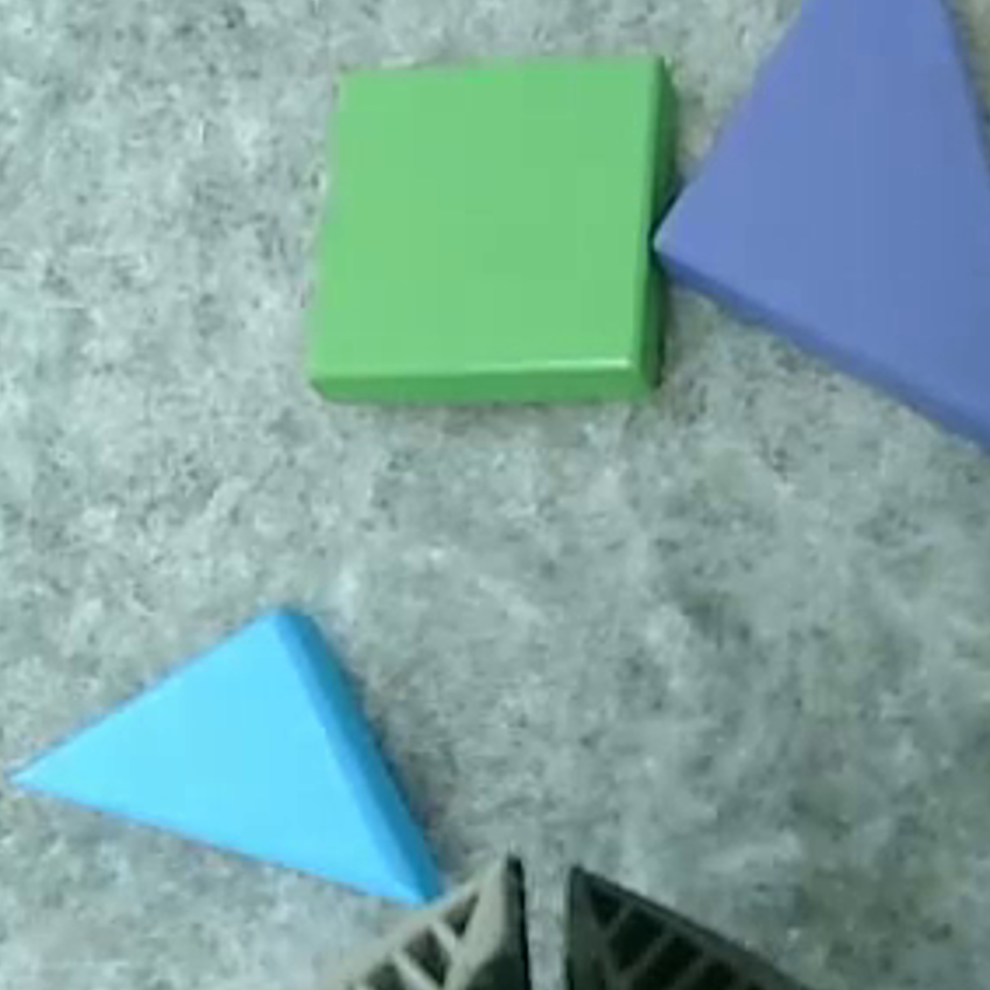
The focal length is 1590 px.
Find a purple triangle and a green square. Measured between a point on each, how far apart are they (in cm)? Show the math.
Purple triangle: at (883, 183), depth ≈ 16.5 cm
Green square: at (488, 225), depth ≈ 17.1 cm
Gap across the image ≈ 4.2 cm
Depth gap = 17.1 - 16.5 = 0.6 cm
Distance = sqrt(gap across the image^2 + depth gap^2) = sqrt(4.2^2 + 0.6^2) = 4.2 cm
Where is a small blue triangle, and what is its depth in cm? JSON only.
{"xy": [239, 757], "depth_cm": 16.6}
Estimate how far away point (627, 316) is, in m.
0.167
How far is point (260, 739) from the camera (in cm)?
16.6
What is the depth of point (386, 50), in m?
0.192
